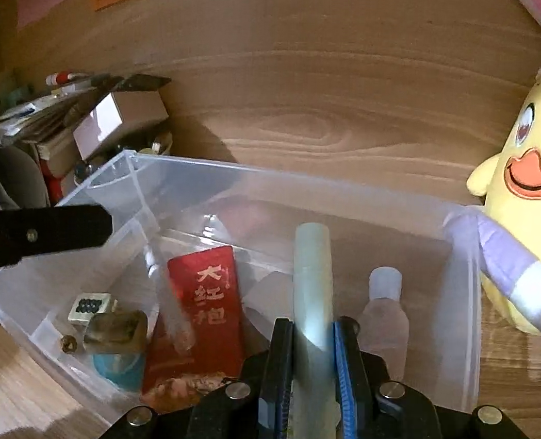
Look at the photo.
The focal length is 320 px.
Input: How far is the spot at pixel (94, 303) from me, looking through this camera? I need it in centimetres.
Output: Roughly 19.3 centimetres.
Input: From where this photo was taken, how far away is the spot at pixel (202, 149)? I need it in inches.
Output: Roughly 12.9 inches.
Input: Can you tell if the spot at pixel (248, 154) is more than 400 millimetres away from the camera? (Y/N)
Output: N.
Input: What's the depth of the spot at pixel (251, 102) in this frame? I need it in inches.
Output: Roughly 11.0 inches.
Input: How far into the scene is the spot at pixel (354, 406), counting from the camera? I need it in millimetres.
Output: Roughly 66 millimetres.
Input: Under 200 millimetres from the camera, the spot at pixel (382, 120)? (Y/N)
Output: N.
